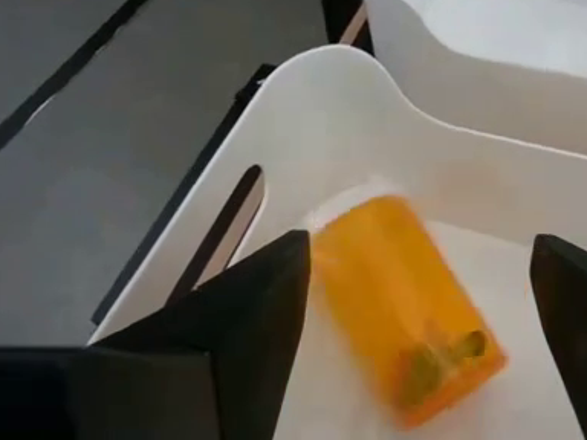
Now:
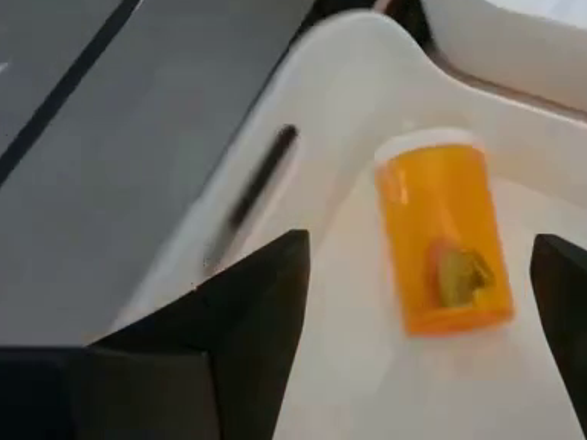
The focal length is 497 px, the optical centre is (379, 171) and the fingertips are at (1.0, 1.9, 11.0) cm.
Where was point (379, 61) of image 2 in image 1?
[347, 95]
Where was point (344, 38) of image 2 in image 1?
[315, 69]
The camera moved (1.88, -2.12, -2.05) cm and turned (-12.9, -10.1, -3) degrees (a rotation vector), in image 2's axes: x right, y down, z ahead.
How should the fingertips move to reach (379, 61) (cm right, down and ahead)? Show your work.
Same point in image 1: (347, 95)
Lens distortion: small
Corrected for the turn = (347, 95) rotated by (12.9, 10.1, 3) degrees = (443, -26)
Parallax in y = -26 - 61 = -87 px
Pixels from centre = -26 - 171 = -197 px
Depth = (focal length × move down - pixels from centre × move ahead) / parallax = (497 × (-2.12) - (-197) × (-2.05)) / (-87) = (-1053.64 - 403.85) / (-87) = -1457.49 / (-87) = 16.8 cm
Right of the camera = (x - centre x) × depth / focal length = (379 - 379) × 16.8 / 497 = 0.0 cm
Down from the camera = (y - centre y) × depth / focal length = (61 - 171) × 16.8 / 497 = -3.7 cm
Offset = (right, down, depth) - fingertips = (0.0, -3.7, 16.8) - (1.0, 1.9, 11.0) = (-1.0, -5.6, 5.8) cm
Between the fingers? no
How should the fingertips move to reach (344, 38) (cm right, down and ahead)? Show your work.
Same point in image 1: (315, 69)
Lens distortion: small
Corrected for the turn = (315, 69) rotated by (12.9, 10.1, 3) degrees = (411, -56)
Parallax in y = -56 - 38 = -94 px
Pixels from centre = -56 - 171 = -227 px
Depth = (focal length × move down - pixels from centre × move ahead) / parallax = (497 × (-2.12) - (-227) × (-2.05)) / (-94) = (-1053.64 - 465.35) / (-94) = -1518.99 / (-94) = 16.2 cm
Right of the camera = (x - centre x) × depth / focal length = (344 - 379) × 16.2 / 497 = -1.1 cm
Down from the camera = (y - centre y) × depth / focal length = (38 - 171) × 16.2 / 497 = -4.3 cm
Offset = (right, down, depth) - fingertips = (-1.1, -4.3, 16.2) - (1.0, 1.9, 11.0) = (-2.1, -6.2, 5.2) cm
Between the fingers? no
